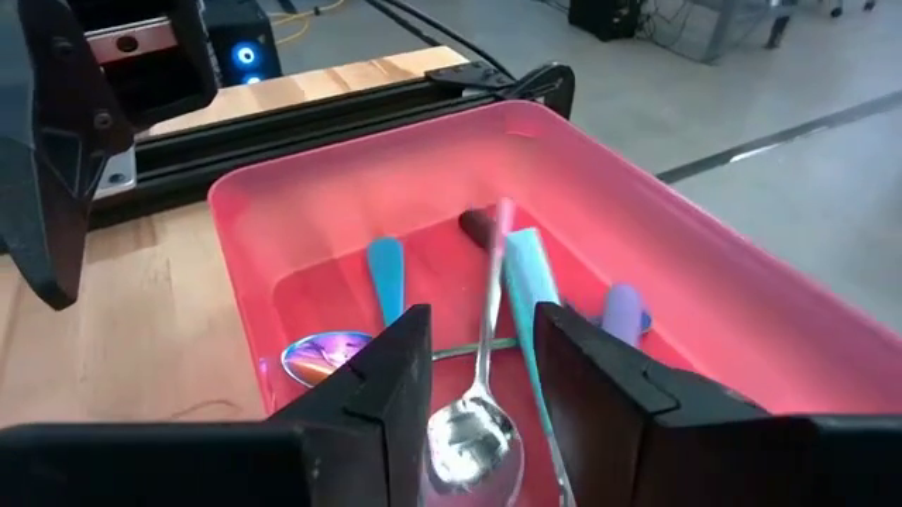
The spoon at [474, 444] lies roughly 8.7 centimetres from the fingertips.
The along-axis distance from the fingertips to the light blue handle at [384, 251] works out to 16.1 centimetres.
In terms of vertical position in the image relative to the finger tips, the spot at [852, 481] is further down.
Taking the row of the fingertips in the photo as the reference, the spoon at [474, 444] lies below it.
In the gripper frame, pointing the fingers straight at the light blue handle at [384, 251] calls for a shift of 5.2 centimetres to the left and 4.0 centimetres down.
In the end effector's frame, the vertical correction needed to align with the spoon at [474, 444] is 7.5 centimetres down.
